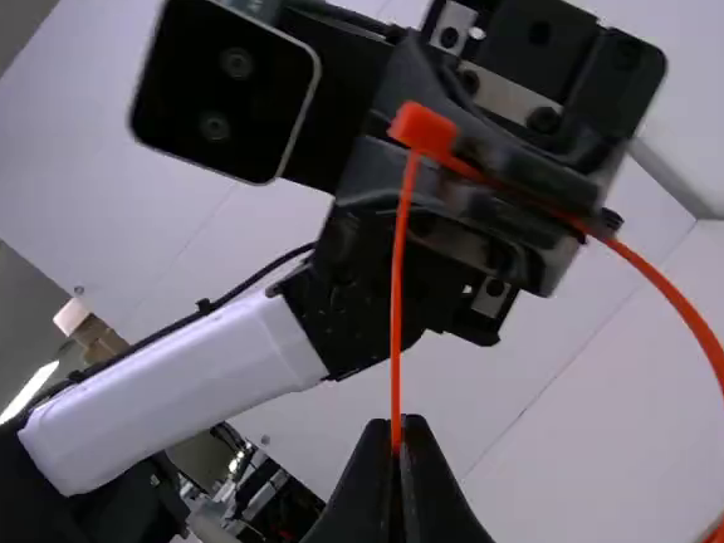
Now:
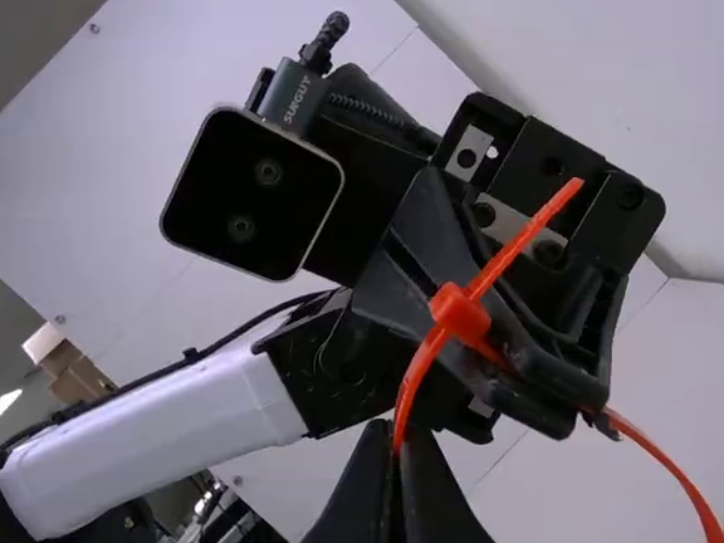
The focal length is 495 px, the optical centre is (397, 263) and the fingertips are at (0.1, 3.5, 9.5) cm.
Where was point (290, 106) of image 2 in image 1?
out of view
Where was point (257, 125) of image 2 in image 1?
[217, 6]
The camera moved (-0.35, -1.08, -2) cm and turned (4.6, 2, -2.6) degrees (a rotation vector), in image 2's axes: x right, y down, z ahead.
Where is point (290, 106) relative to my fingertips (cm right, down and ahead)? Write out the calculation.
In image 1: out of view, so can't triangulate
Estimated depth ≈ 14.3 cm
Right of the camera = (x − centre x) × depth / focal length = (290 − 397) × 14.3 / 495 = -3.1 cm
Down from the camera = (y − centre y) × depth / focal length = (106 − 263) × 14.3 / 495 = -4.5 cm
From the fingertips = (right, down, depth) − fingertips = (-3.1, -4.5, 14.3) − (0.1, 3.5, 9.5) = (-3.2, -8.0, 4.8) cm
Would closing now pinch that exact spot? no
